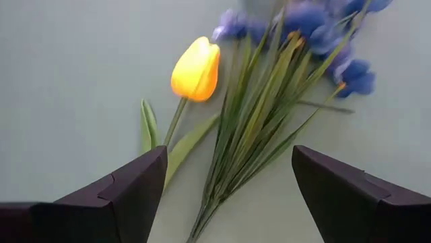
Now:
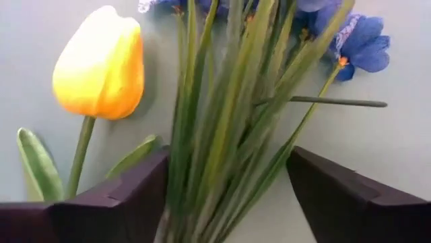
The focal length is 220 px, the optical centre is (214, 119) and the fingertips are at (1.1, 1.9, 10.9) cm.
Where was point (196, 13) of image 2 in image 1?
[250, 44]
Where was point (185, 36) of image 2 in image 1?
[237, 56]
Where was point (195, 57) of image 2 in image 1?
[245, 71]
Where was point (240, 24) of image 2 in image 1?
[275, 56]
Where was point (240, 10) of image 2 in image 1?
[276, 48]
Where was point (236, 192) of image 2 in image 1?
[259, 155]
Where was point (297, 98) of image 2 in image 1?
[308, 104]
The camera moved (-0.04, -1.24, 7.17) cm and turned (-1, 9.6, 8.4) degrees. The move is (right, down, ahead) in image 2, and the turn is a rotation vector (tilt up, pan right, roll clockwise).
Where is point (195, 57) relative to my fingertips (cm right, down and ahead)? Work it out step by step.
Same point in image 1: (245, 71)
Lens distortion: small
With the camera's turn undone = (245, 71) rotated by (1, -9.6, -8.4) degrees = (201, 66)
Parallax in y = 66 − 57 = 9 px, too small to triangulate
Depth by eye ≈ 9.9 cm
Right of the camera = (x − centre x) × depth / focal length = (195 − 214) × 9.9 / 220 = -0.9 cm
Down from the camera = (y − centre y) × depth / focal length = (57 − 119) × 9.9 / 220 = -2.8 cm
From the fingertips = (right, down, depth) − fingertips = (-0.9, -2.8, 9.9) − (1.1, 1.9, 10.9) = (-2.0, -4.7, -1.0) cm
Is that point where the fingertips would close? no
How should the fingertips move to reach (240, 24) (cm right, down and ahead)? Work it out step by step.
Same point in image 1: (275, 56)
Lens distortion: small
With the camera's turn undone = (275, 56) rotated by (1, -9.6, -8.4) degrees = (227, 48)
Parallax in y = 48 − 24 = 24 px
Pixels from centre = 48 − 119 = -71 px
Depth = (focal length × move down − pixels from centre × move ahead) / parallax = (220 × (-1.24) − (-71) × 7.17) / 24 = (-272.8 − (-509.07)) / 24 = 236.27 / 24 = 9.8 cm
Right of the camera = (x − centre x) × depth / focal length = (240 − 214) × 9.8 / 220 = 1.2 cm
Down from the camera = (y − centre y) × depth / focal length = (24 − 119) × 9.8 / 220 = -4.2 cm
From the fingertips = (right, down, depth) − fingertips = (1.2, -4.2, 9.8) − (1.1, 1.9, 10.9) = (0.1, -6.1, -1.1) cm
Is that point where the fingertips would close? no
